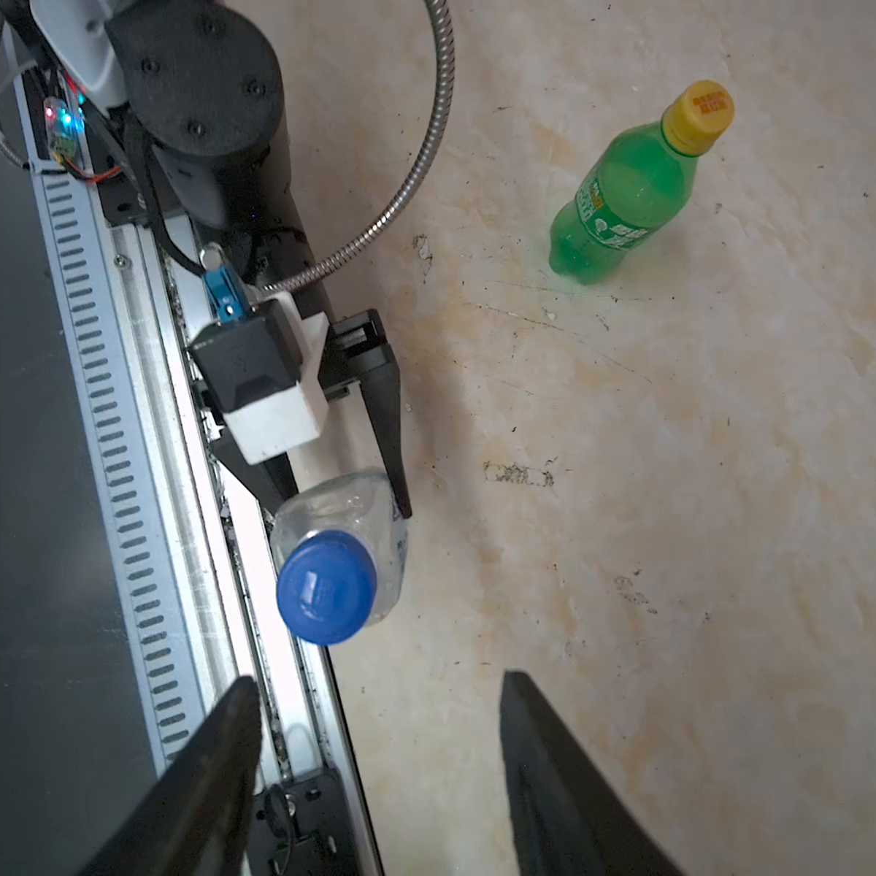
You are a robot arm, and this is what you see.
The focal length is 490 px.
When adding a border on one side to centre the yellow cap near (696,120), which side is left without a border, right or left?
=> left
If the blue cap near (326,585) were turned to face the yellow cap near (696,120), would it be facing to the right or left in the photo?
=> right
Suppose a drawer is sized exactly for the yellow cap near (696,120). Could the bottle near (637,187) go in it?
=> no
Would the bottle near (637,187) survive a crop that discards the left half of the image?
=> yes
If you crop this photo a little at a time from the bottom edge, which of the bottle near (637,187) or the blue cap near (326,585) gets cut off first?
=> the blue cap
